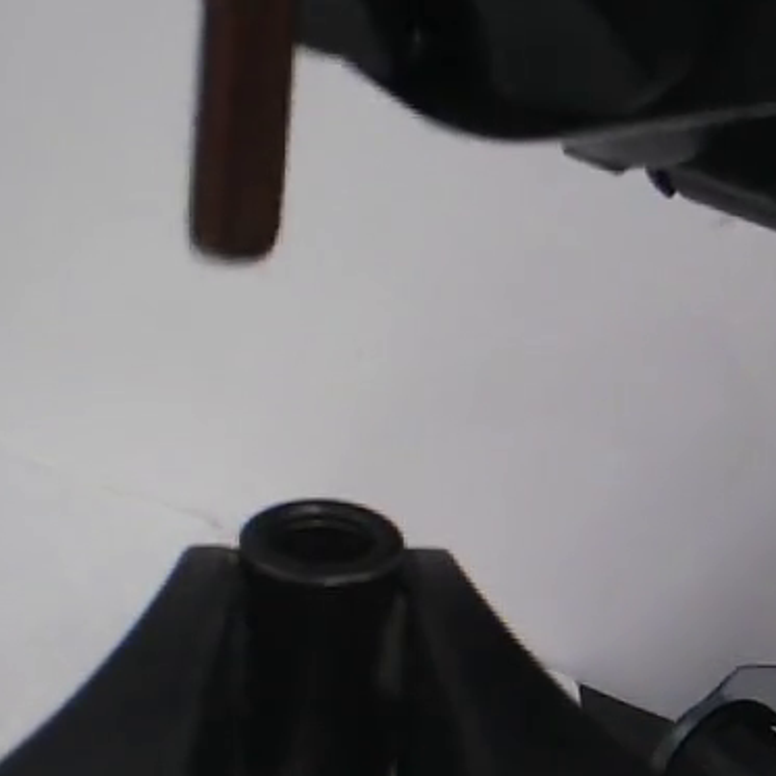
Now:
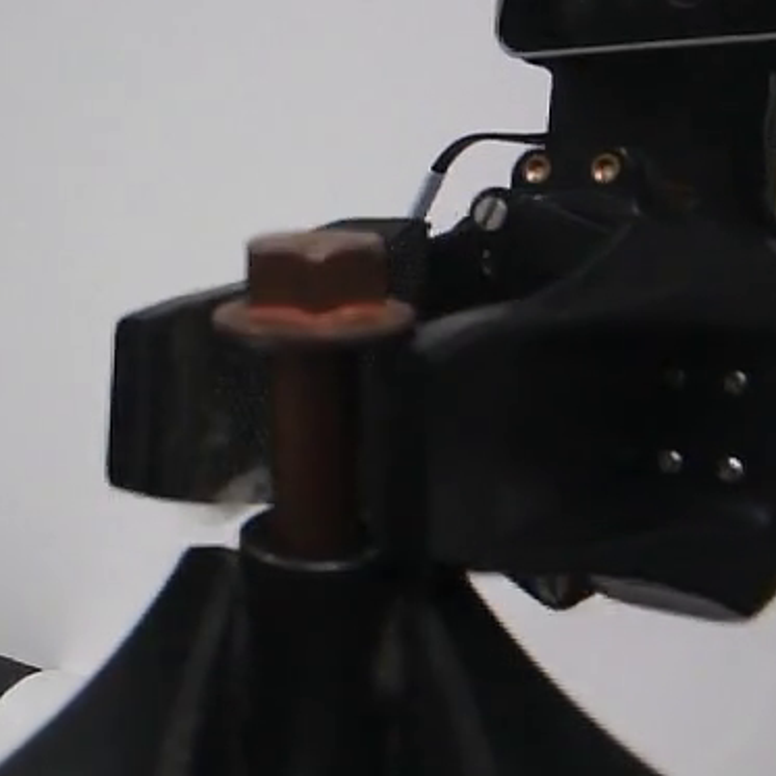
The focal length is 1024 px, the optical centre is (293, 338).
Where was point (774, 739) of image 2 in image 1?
[603, 525]
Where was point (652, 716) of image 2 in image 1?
[495, 497]
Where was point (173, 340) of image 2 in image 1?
moved
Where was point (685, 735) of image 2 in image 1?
[523, 516]
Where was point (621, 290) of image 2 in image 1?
moved
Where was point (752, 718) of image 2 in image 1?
[586, 505]
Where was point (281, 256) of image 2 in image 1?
moved
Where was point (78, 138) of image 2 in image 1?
out of view
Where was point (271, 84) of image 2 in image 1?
out of view
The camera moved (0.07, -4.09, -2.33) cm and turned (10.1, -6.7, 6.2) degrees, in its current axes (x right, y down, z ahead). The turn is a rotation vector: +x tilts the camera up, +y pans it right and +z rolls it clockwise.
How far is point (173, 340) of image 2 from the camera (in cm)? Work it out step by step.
Same point in image 1: it moved, so can't triangulate
Depth ≈ 12.4 cm
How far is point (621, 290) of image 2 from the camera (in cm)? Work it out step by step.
Same point in image 1: it moved, so can't triangulate
Depth ≈ 13.2 cm
